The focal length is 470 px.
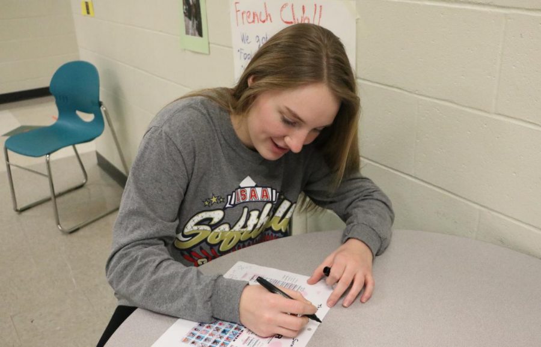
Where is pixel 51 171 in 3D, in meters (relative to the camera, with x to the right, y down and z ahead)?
(-1.55, -0.01, 3.31)

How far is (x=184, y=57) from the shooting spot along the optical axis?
6.64 feet

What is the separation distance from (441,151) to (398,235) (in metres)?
0.23

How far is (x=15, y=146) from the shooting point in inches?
99.5

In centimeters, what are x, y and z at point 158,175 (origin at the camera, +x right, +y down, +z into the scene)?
(-22, 0, 93)

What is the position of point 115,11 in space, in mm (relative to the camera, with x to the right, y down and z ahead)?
(-818, -859, 2465)

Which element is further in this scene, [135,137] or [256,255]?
[135,137]

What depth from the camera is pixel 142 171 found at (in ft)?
3.01

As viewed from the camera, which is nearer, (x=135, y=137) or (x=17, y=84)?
(x=135, y=137)

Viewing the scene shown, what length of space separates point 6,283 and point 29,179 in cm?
122

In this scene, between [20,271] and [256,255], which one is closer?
[256,255]

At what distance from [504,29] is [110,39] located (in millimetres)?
2285

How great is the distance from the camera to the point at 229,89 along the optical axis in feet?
3.64

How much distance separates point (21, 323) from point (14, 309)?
0.11 m

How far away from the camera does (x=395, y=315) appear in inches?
31.3

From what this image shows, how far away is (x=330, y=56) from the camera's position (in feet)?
3.05

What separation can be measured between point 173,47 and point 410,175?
4.25 ft

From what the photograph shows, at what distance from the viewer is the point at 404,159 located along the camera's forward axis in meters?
1.21

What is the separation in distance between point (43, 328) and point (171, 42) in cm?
131

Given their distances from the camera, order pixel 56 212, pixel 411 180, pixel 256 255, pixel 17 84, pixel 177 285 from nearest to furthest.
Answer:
pixel 177 285 → pixel 256 255 → pixel 411 180 → pixel 56 212 → pixel 17 84

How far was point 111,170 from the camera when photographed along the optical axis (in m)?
3.25

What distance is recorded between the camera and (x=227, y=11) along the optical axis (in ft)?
5.42

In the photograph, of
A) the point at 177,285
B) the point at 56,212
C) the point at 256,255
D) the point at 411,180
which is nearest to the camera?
the point at 177,285
